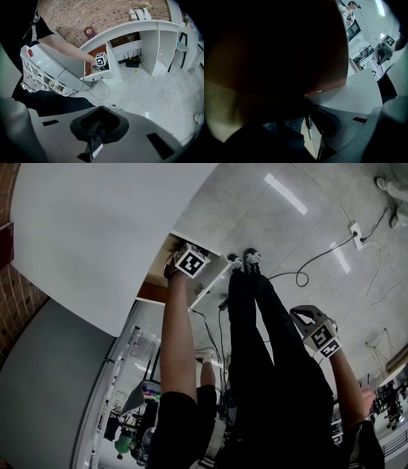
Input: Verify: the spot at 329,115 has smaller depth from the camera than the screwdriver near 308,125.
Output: Yes
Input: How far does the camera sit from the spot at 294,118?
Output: Maybe 6.7 centimeters.
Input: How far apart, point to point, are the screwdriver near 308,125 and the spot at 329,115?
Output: Roughly 8.6 centimeters in a straight line.
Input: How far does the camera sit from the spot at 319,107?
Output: Estimated at 8.4 centimeters.
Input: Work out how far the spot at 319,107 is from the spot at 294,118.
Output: They're about 4.9 centimeters apart.
